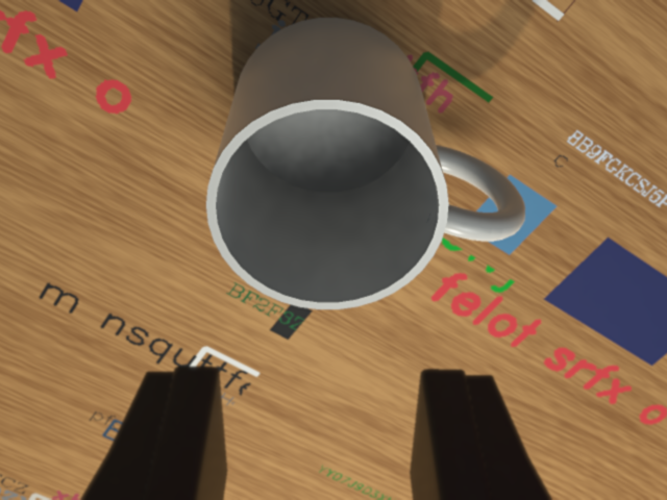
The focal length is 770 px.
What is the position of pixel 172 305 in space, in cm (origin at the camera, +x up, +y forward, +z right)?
(-2.7, 37.1, -7.8)

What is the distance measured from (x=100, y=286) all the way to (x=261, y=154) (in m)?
0.108

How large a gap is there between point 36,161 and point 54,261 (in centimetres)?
5.2

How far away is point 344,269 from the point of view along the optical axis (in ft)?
0.927

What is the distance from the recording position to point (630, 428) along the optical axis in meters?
0.417

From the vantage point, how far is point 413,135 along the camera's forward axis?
232 millimetres

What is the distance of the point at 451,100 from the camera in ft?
1.031

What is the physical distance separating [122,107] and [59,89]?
0.026 metres

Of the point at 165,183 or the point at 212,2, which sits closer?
the point at 212,2

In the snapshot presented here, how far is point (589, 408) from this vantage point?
0.409 metres

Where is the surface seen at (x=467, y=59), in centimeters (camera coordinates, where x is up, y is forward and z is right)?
(7.6, 30.5, 5.3)

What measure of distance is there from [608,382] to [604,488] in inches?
3.25

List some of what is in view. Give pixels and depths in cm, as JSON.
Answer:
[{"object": "mug", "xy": [339, 171], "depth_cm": 32.7}]

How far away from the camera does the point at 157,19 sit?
29.6cm

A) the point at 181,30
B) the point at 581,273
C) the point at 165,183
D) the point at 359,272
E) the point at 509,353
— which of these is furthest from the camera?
the point at 509,353

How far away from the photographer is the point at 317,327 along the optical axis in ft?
1.243

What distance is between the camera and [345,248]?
0.294 meters

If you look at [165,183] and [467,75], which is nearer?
[467,75]
